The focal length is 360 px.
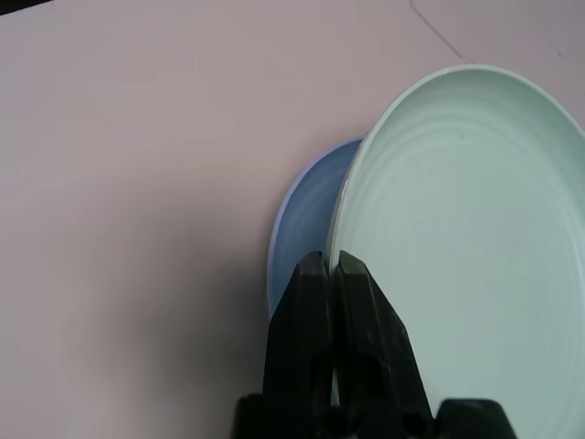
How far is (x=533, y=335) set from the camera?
166mm

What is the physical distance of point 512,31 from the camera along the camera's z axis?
1.253 feet

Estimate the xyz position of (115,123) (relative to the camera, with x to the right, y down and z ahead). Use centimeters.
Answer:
(-9.4, -5.2, 18.6)

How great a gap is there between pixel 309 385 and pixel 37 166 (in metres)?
0.167

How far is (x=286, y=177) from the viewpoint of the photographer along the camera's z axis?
0.213m

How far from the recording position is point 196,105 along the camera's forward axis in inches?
8.17

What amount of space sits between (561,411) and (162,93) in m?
0.254

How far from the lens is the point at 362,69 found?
0.888ft

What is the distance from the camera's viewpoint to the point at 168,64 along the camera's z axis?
211 millimetres

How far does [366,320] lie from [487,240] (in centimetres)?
11.0

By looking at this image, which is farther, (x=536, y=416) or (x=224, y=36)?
(x=224, y=36)

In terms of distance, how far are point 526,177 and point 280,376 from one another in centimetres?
16.2

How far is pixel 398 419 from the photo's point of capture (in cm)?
6.0

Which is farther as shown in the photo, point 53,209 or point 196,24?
point 196,24

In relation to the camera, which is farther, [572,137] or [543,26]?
[543,26]

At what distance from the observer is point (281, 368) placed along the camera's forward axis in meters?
0.071

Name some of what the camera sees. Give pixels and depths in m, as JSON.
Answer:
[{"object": "pale blue plate", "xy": [302, 209], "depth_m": 0.198}]

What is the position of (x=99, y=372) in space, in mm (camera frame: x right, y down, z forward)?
(-81, 62, 147)
